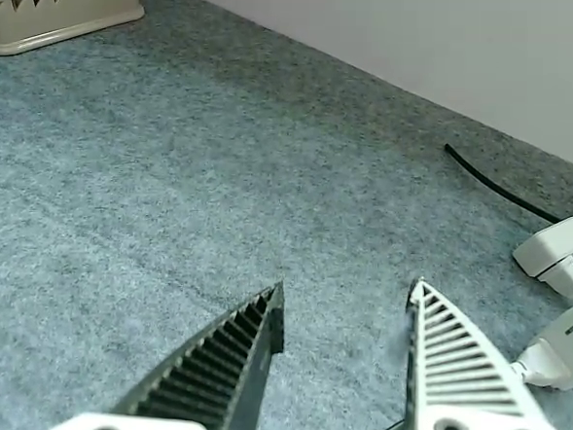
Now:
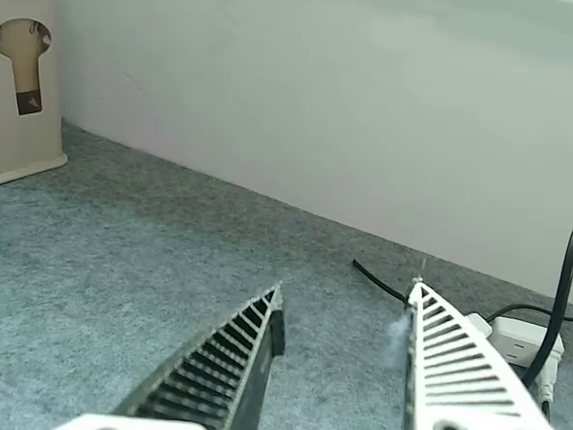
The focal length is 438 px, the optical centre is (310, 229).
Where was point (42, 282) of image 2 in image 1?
[128, 141]
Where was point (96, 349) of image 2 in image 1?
[183, 212]
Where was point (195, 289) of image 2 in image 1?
[277, 162]
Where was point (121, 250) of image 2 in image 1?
[202, 114]
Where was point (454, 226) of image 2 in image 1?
[571, 113]
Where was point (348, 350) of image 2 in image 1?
[435, 240]
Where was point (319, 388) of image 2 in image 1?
[402, 273]
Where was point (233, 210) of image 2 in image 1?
[317, 80]
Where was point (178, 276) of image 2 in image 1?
[260, 147]
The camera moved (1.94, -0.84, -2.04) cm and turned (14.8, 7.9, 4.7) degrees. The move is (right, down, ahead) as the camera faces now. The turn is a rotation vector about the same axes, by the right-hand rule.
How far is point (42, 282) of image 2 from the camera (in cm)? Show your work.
Match in image 1: (128, 141)
Lens distortion: small
With the camera's turn undone = (128, 141) rotated by (-14.8, -7.9, -4.7) degrees = (53, 272)
Parallax in x = 53 - 42 = 11 px
Pixels from centre = 53 - 310 = -257 px
Depth = (focal length * move right - pixels from centre * move ahead) / parallax = (438 * 1.94 - (-257) * (-2.04)) / 11 = (849.72 - 524.28) / 11 = 325.44 / 11 = 29.6 cm
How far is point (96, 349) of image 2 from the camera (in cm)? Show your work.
Match in image 1: (183, 212)
Lens distortion: small
With the camera's turn undone = (183, 212) rotated by (-14.8, -7.9, -4.7) degrees = (113, 343)
Parallax in x = 113 - 96 = 17 px
Pixels from centre = 113 - 310 = -197 px
Depth = (focal length * move right - pixels from centre * move ahead) / parallax = (438 * 1.94 - (-197) * (-2.04)) / 17 = (849.72 - 401.88) / 17 = 447.84 / 17 = 26.3 cm
